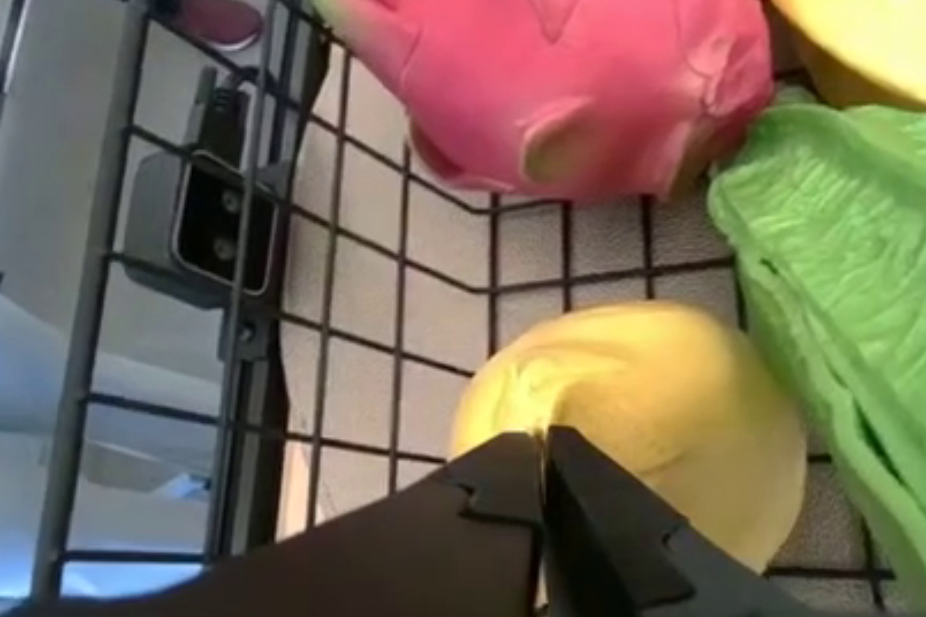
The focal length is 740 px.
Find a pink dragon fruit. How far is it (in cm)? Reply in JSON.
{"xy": [560, 37], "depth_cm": 15.5}
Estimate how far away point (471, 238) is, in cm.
25.0
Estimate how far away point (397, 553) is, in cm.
6.2
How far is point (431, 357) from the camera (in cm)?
24.3
